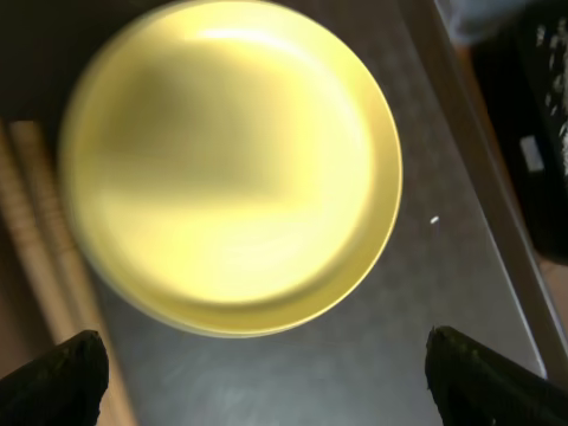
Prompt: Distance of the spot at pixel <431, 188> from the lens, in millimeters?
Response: 264 millimeters

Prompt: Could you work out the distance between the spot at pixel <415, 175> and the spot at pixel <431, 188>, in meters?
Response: 0.014 meters

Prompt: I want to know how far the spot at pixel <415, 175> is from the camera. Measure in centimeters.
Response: 26.1 centimeters

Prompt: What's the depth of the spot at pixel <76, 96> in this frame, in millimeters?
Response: 191 millimeters

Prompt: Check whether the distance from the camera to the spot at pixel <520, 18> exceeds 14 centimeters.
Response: yes

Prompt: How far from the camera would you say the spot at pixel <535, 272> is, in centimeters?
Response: 27.4 centimeters

